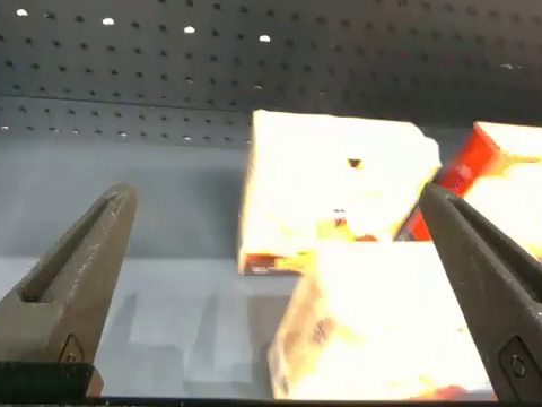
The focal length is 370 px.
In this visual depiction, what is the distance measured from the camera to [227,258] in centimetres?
35.4

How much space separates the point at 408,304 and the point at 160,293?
0.215 m

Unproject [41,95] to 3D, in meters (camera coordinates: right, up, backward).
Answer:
(-0.236, 0.111, -0.366)

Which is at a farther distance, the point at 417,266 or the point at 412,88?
the point at 412,88

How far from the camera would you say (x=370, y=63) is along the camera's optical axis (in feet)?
1.244

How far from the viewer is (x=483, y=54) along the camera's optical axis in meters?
0.386

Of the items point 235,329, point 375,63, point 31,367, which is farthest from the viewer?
point 375,63

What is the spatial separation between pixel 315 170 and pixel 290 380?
134 mm

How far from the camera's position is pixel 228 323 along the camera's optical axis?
305 millimetres

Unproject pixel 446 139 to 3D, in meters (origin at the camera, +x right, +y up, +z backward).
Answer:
(0.216, 0.079, -0.460)

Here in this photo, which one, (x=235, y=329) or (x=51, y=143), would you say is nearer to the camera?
(x=235, y=329)

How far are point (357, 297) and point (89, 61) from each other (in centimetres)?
33.2

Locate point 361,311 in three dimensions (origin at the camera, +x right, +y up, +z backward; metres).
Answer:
(0.042, -0.050, -0.170)

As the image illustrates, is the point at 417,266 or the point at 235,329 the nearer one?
the point at 417,266

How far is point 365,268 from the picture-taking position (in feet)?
0.610

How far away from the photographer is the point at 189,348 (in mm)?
285

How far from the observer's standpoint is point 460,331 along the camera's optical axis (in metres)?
0.184

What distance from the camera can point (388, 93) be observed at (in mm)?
407

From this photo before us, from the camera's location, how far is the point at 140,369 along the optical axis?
0.268 meters

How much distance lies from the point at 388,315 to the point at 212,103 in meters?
0.298

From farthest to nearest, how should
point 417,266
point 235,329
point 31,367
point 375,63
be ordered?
point 375,63
point 235,329
point 417,266
point 31,367

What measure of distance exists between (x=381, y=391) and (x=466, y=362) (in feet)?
0.169

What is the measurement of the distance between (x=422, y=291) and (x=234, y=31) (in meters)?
0.280
